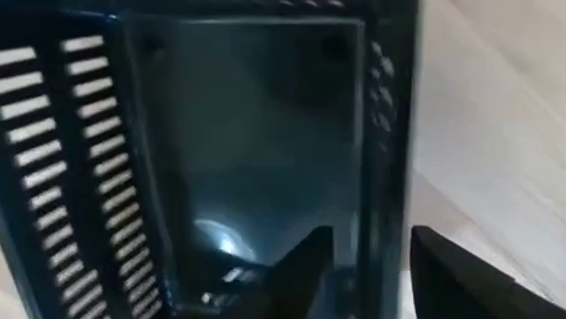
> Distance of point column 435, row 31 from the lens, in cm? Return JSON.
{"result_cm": 12.8}
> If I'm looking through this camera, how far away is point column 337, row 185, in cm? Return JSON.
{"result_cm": 15.3}
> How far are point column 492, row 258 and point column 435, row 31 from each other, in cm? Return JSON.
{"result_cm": 8.4}
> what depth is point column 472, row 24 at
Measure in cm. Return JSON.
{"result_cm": 12.4}
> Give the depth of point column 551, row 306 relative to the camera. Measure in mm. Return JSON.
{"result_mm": 60}
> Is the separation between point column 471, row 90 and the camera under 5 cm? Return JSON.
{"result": false}
